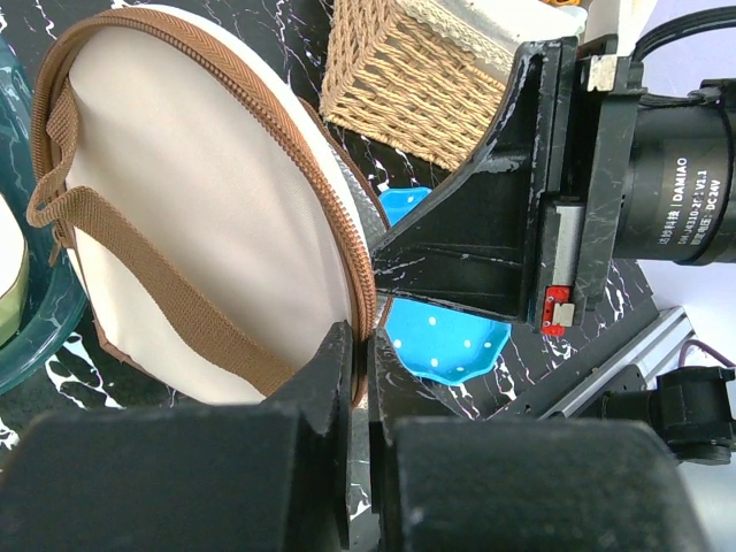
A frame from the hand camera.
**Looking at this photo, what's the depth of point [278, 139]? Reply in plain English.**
109 millimeters, roughly.

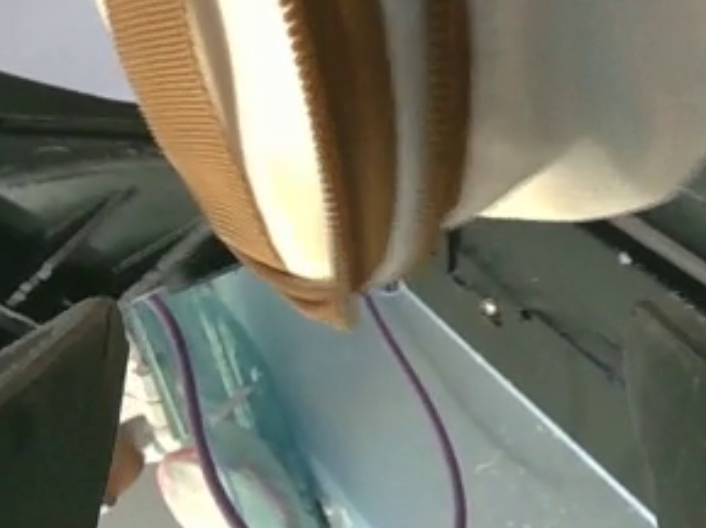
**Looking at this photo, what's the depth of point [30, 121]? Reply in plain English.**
229 millimeters, roughly.

